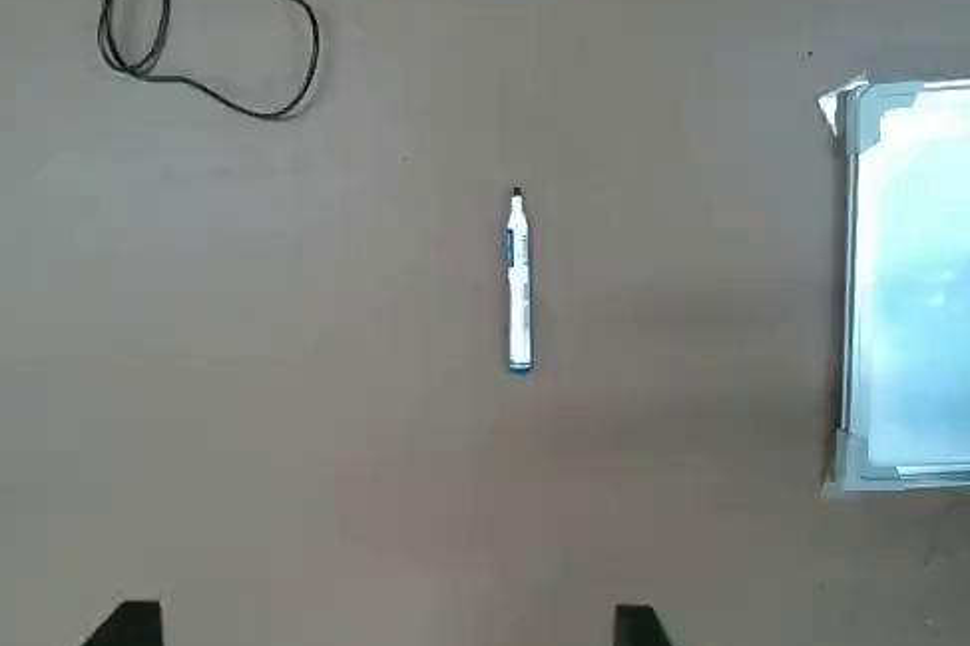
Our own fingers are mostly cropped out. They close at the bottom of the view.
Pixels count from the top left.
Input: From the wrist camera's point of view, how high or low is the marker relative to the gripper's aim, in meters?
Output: 0.100 meters up
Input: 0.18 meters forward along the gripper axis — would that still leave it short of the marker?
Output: Yes
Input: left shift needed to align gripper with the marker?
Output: No
